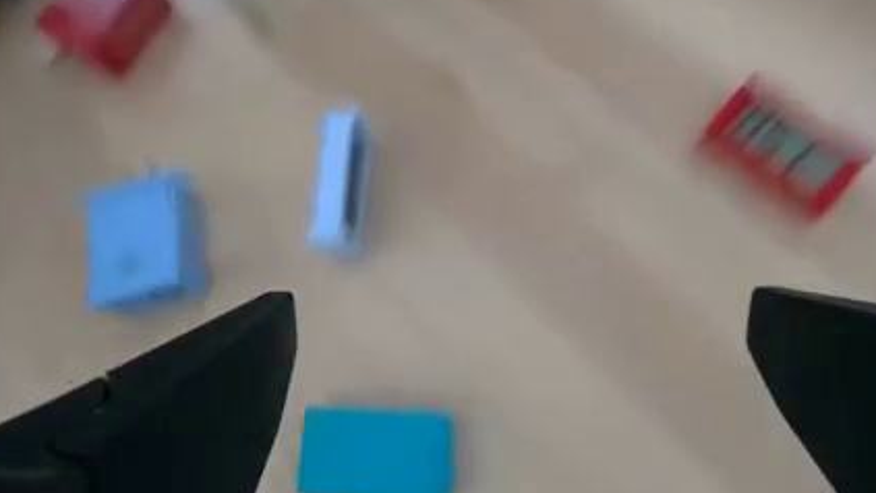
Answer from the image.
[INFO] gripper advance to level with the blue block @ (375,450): 12.3 centimetres
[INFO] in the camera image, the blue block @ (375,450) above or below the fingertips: below
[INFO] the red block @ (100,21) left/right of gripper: left
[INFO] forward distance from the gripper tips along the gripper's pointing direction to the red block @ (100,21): 26.3 centimetres
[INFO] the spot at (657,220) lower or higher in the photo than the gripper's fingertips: higher
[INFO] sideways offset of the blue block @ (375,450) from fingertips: 4.8 centimetres to the left
